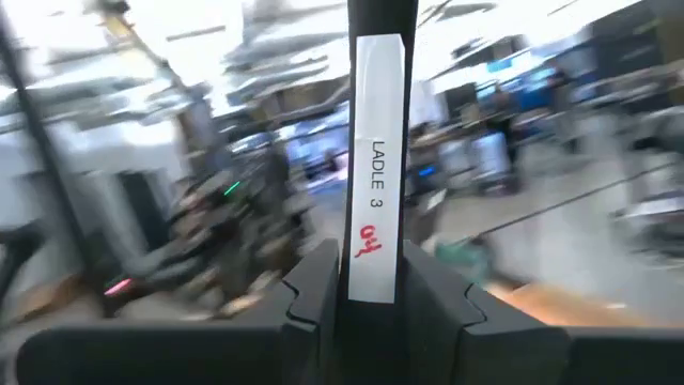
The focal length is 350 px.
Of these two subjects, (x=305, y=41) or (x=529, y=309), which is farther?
(x=305, y=41)

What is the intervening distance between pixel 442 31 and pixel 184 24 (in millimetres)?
3220

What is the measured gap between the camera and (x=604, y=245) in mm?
2312

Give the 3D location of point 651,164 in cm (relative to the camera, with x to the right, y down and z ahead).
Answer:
(257.1, -25.1, 281.8)

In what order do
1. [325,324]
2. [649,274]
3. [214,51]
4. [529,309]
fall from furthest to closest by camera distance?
[214,51], [649,274], [529,309], [325,324]

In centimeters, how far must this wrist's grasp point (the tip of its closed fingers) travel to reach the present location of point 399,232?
3.0

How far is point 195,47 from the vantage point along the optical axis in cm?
433.1

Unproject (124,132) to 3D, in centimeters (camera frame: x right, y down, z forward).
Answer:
(-272.8, -79.6, 436.6)

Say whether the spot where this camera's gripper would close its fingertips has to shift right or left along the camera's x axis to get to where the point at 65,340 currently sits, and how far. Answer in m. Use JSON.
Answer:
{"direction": "left", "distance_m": 0.038}

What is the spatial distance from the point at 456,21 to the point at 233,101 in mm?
3072

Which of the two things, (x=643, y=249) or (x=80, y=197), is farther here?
(x=643, y=249)

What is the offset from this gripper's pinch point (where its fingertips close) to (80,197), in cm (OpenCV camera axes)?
(-52.0, -1.3, 56.6)

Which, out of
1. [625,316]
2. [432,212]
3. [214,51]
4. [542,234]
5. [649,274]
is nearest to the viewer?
[625,316]

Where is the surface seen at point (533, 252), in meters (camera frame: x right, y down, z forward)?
(1.420, 0.424, 2.507)

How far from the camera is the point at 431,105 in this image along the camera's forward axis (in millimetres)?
4537

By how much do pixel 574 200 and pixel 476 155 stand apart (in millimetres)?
1320

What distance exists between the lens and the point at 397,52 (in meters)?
0.082

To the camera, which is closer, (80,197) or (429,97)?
(80,197)

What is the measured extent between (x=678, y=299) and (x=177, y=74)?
5.013 metres

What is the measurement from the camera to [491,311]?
0.203ft

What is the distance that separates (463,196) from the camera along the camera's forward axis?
14.773ft

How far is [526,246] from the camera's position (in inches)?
103.75

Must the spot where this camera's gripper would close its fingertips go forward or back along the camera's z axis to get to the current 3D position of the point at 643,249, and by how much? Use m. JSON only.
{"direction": "forward", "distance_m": 2.009}

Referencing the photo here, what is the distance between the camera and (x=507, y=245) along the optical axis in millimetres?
2755

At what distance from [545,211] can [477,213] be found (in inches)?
26.74

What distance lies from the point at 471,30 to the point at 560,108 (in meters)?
1.429

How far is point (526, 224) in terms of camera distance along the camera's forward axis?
10.084 ft
